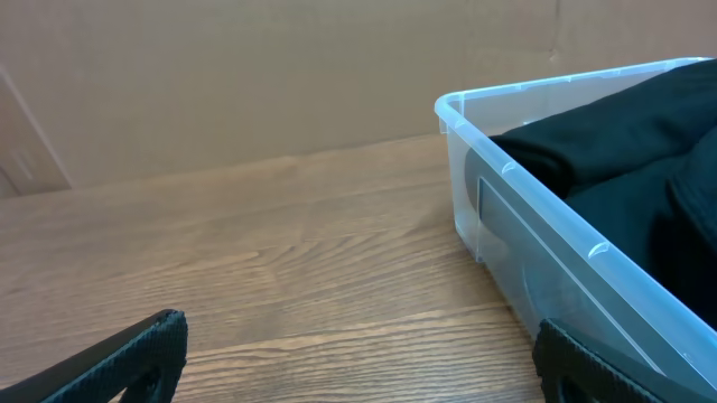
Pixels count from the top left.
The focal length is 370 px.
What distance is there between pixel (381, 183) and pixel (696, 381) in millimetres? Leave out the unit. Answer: 397
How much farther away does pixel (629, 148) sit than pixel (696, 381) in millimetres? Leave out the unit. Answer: 116
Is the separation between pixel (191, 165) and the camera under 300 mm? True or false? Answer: false
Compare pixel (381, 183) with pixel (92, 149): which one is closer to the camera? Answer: pixel (381, 183)
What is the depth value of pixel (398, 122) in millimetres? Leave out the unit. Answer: 610
